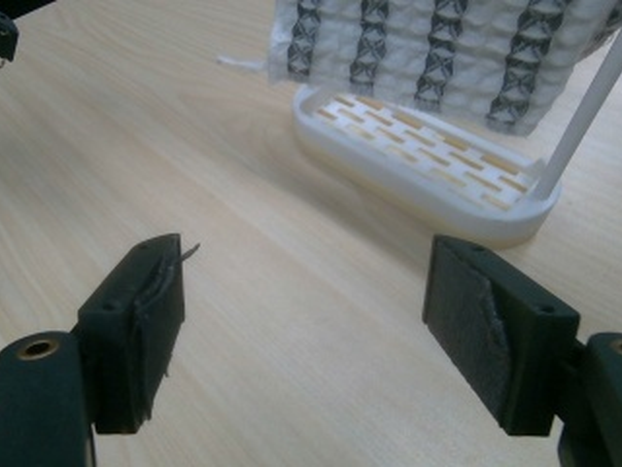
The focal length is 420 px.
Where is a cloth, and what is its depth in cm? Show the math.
Pixel: (471, 59)
Edges: (269, 67), (572, 67)
Span in pixels = 572 - 269 = 303 px
Actual span ≈ 13.3 cm
Depth = focal length · actual span / span in pixels = 420 · 13.3 / 303 = 18.4 cm
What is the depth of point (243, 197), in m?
0.270
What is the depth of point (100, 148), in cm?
31.9
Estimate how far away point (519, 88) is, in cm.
17.9
